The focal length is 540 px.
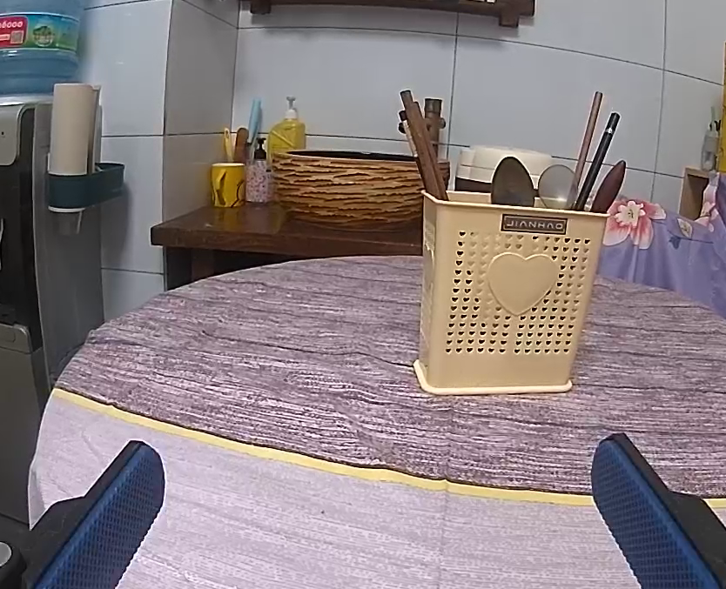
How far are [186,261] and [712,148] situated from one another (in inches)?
53.92

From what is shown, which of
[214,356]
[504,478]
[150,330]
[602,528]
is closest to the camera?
[602,528]

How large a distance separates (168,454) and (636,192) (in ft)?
4.574

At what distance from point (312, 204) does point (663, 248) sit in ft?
2.217

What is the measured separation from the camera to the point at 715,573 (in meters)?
0.059

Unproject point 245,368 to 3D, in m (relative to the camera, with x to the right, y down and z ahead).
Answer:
(-0.100, 0.063, 0.445)

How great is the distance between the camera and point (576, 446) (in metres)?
0.348

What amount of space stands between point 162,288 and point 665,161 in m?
1.342

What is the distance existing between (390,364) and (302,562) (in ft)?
0.794

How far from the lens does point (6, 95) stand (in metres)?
0.827

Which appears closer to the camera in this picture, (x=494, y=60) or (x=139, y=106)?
(x=139, y=106)

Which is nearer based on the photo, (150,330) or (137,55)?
(150,330)

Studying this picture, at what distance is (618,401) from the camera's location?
16.17 inches

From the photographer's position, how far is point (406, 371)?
45.4 centimetres

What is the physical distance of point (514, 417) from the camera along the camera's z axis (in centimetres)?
38.6

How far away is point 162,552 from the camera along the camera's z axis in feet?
0.774

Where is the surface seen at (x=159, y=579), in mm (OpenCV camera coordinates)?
(-98, 137, 217)

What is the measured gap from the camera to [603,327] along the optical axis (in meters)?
0.578

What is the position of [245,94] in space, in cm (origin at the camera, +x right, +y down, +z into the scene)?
(-32.2, -54.4, 136.3)

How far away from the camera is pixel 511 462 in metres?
0.331

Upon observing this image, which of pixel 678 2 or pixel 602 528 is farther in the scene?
pixel 678 2

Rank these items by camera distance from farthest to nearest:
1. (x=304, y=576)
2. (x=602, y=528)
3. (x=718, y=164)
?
(x=718, y=164) → (x=602, y=528) → (x=304, y=576)

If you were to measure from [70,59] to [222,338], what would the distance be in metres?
0.810
